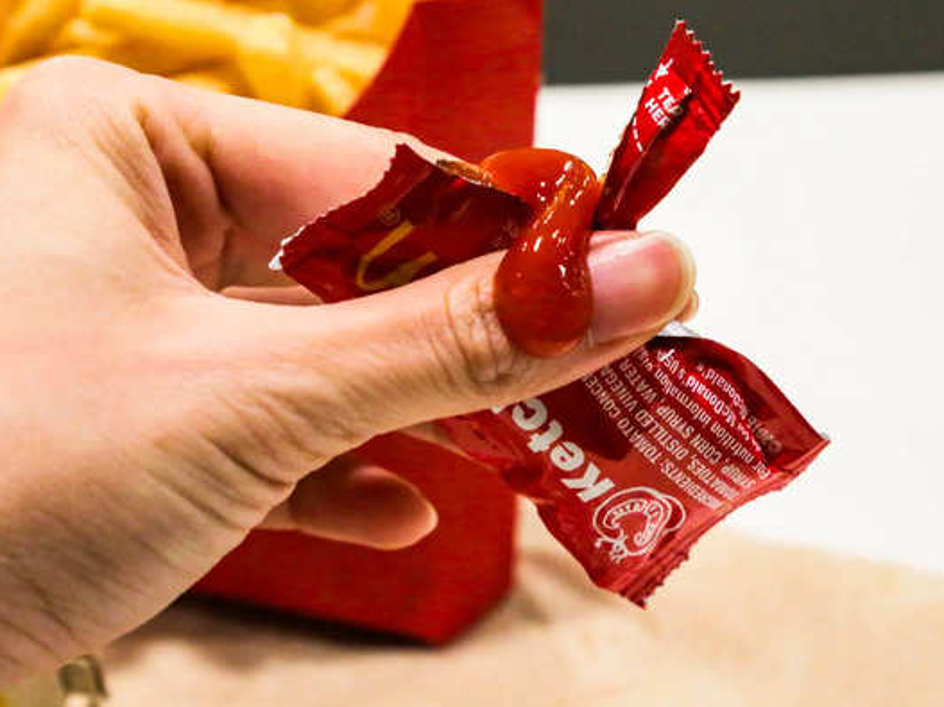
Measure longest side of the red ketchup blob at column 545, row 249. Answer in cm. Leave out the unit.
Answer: 2.7
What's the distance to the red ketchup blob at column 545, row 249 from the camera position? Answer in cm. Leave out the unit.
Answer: 28.8
